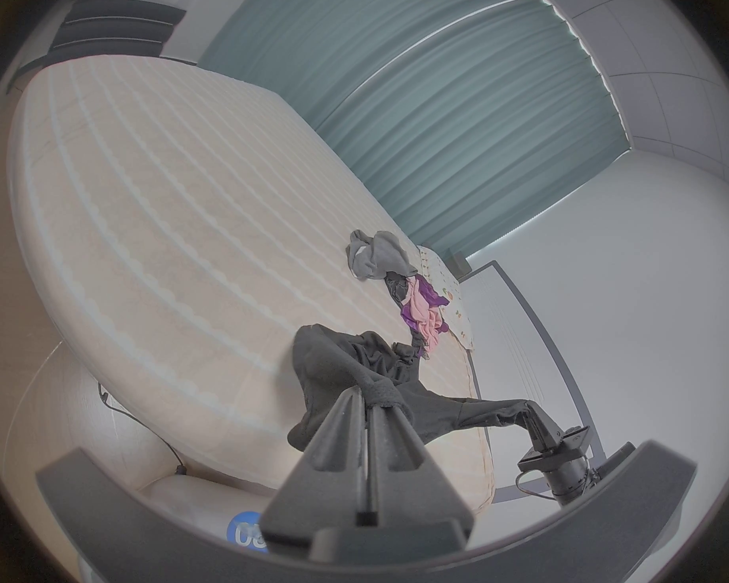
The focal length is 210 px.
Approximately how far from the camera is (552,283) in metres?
0.95

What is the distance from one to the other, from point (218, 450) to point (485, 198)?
200.7 cm

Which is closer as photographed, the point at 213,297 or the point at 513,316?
the point at 213,297

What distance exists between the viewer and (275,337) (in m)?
0.30

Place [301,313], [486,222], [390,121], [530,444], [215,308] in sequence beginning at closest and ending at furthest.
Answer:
[215,308], [301,313], [530,444], [390,121], [486,222]

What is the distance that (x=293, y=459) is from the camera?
217 mm

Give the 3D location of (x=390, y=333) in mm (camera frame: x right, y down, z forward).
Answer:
(71, 117, 563)

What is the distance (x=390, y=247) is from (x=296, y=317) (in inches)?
15.17

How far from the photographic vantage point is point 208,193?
300 millimetres

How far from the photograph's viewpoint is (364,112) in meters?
1.25

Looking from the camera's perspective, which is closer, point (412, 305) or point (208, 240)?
point (208, 240)

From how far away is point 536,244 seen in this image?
1.24 meters

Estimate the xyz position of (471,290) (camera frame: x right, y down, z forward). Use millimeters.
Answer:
(792, -7, 1414)

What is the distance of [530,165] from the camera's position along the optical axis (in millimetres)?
1217

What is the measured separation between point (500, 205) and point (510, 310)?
0.99 metres

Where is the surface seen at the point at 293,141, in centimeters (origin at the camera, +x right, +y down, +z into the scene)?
(-30.8, -64.3, 73.3)

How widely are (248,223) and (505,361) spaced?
117.9 centimetres

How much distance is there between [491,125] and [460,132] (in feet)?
0.86

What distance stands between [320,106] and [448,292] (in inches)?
66.10

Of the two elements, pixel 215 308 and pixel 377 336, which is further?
pixel 377 336

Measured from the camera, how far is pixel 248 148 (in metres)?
0.46

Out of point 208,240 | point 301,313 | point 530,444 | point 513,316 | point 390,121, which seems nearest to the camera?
point 208,240

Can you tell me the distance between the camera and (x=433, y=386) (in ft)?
1.98
